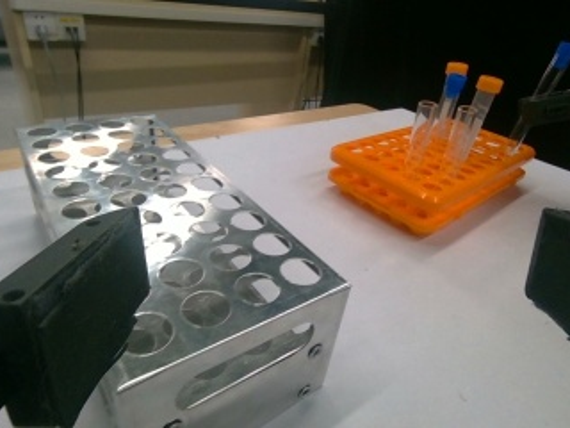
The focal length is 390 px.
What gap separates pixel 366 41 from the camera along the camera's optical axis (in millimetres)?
1489

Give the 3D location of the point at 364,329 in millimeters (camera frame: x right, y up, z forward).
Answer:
(52, -75, 250)

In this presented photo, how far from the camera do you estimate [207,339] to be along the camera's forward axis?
141mm

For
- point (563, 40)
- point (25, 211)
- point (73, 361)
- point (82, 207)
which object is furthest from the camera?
point (563, 40)

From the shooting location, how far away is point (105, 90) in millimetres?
1486

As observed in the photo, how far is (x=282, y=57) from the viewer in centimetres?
186.3

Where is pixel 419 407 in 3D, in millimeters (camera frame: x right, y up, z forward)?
(73, -104, 206)

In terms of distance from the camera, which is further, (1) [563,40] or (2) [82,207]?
(1) [563,40]

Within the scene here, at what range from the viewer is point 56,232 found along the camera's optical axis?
0.183m

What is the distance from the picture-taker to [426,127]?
12.34 inches

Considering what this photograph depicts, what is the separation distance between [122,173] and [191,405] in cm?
14.7

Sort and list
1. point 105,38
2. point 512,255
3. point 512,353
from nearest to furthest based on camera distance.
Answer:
point 512,353, point 512,255, point 105,38

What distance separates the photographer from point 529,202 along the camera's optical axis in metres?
0.439

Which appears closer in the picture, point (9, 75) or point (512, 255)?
point (512, 255)

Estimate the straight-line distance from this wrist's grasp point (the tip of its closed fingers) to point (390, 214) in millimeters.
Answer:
257

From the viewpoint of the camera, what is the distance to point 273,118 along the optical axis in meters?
0.662

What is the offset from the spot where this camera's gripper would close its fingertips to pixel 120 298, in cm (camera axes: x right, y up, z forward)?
(-4.6, -1.5, -3.2)

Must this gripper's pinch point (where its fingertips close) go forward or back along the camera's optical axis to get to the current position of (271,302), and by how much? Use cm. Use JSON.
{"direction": "forward", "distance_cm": 4.9}

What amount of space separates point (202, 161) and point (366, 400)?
0.179 meters

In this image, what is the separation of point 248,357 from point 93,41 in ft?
5.077

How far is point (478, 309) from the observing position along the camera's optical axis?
0.909ft

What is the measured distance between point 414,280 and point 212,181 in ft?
0.560

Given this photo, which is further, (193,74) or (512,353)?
(193,74)

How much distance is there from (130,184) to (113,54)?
4.753 ft

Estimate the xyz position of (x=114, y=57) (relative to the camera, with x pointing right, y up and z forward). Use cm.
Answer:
(-63.4, 58.2, 145.3)

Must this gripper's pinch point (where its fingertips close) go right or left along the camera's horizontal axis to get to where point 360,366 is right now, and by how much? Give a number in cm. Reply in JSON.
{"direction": "right", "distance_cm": 3.2}

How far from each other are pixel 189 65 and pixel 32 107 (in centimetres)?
60.6
